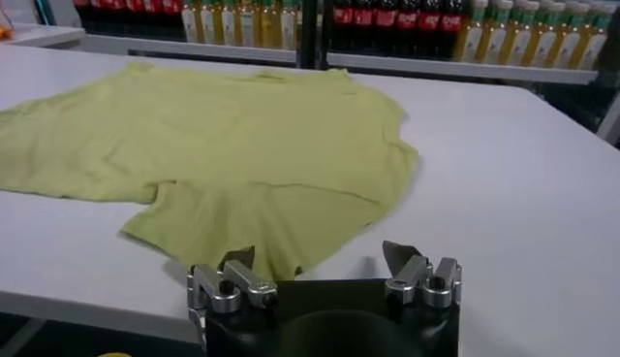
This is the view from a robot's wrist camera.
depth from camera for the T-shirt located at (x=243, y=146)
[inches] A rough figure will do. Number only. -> 15
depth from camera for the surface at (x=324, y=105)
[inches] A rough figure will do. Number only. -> 20
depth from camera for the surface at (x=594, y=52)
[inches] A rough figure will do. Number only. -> 40
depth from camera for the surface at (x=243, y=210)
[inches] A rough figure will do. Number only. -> 11
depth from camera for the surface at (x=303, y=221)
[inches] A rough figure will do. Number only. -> 11
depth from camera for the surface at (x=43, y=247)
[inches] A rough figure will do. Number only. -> 10
